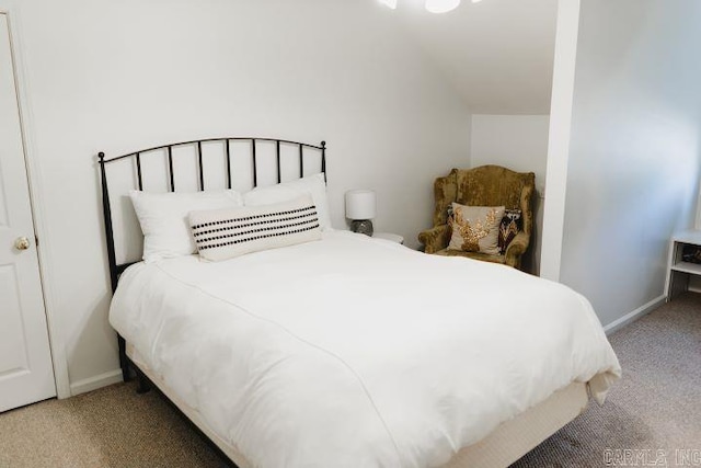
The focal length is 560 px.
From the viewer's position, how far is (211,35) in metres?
3.11

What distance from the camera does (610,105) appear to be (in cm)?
320

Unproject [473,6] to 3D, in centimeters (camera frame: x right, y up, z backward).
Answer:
(77, 142, -347)

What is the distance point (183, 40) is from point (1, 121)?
0.99 meters

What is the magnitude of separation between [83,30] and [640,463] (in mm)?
3186

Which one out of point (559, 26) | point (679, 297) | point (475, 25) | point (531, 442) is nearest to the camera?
point (531, 442)

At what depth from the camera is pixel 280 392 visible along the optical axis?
1641mm

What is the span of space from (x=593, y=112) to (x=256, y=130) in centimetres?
194

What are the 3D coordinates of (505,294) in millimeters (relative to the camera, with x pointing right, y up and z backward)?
(612, -238, -2195)

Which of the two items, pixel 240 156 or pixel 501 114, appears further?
pixel 501 114

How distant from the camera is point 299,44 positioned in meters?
3.49

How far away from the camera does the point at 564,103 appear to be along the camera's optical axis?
2934mm

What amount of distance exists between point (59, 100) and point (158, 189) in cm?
65

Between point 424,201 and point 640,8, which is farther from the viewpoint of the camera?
point 424,201

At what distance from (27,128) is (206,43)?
1031 millimetres

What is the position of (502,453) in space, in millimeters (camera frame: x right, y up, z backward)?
(553, -799, -2027)

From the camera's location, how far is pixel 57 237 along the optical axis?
9.09 ft

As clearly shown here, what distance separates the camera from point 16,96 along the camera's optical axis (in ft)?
8.43

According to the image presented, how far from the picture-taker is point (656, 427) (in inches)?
101

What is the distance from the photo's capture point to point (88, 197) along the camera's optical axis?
282cm

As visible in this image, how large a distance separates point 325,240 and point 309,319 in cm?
130

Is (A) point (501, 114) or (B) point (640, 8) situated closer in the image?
(B) point (640, 8)

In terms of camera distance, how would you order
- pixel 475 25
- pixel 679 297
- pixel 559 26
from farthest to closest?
pixel 679 297 → pixel 475 25 → pixel 559 26
